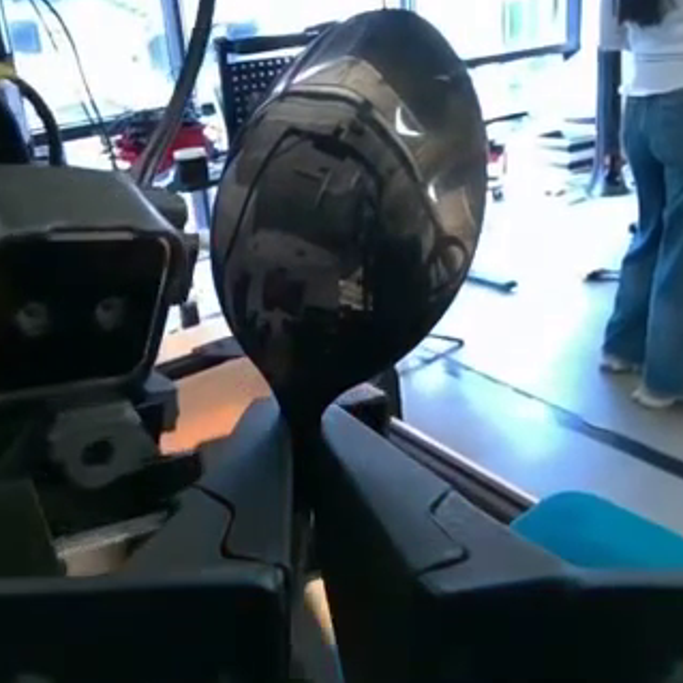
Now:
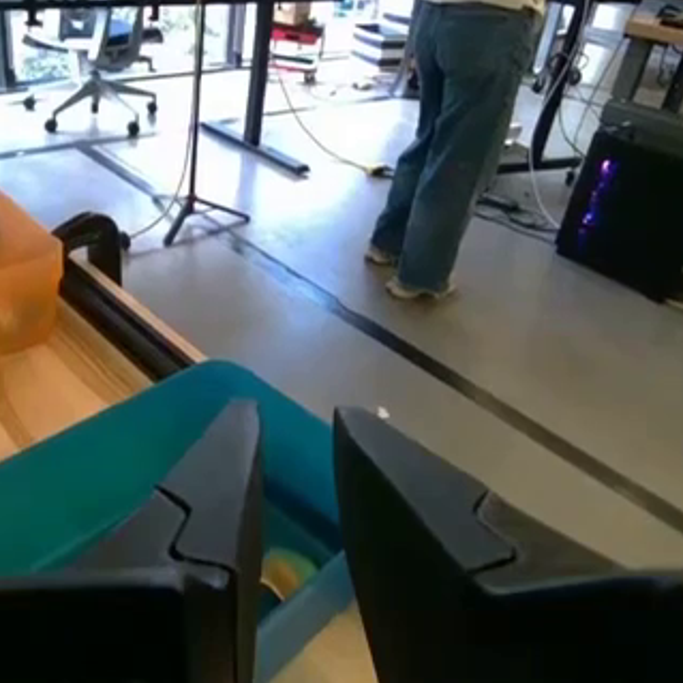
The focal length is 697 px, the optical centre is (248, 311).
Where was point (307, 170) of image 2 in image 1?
[514, 285]
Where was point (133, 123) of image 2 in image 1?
hidden
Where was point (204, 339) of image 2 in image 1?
hidden
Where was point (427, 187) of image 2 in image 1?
[665, 284]
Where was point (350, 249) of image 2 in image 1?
[580, 360]
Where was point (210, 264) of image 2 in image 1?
[431, 394]
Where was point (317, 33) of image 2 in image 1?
[498, 151]
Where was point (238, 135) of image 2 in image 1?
hidden
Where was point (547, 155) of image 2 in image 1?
out of view
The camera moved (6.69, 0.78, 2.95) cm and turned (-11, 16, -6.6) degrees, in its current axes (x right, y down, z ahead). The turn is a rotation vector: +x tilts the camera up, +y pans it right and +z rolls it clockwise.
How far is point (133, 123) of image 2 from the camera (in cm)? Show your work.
Same point in image 1: hidden, so can't triangulate
Estimated depth ≈ 339.7 cm
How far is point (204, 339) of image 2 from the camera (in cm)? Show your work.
Same point in image 1: hidden, so can't triangulate
Estimated depth ≈ 199.7 cm
